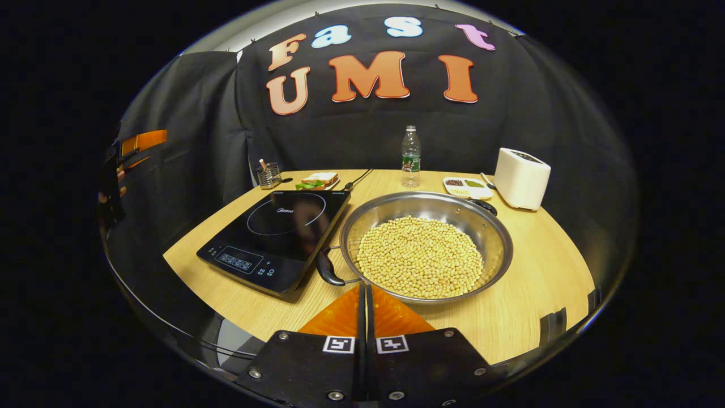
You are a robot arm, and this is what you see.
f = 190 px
[request] How far would I have to move to get from the black induction cooktop at x=277, y=229 to the wide steel pot at x=498, y=249 in a straight line, in centimeters?
[reply] 39.4
[request] Which sits in front relative to the camera, the plate at x=333, y=184 or pixel x=301, y=228?
[reply] pixel x=301, y=228
[request] Who's farther from the camera here, the wide steel pot at x=498, y=249 or pixel x=341, y=133?
[reply] pixel x=341, y=133
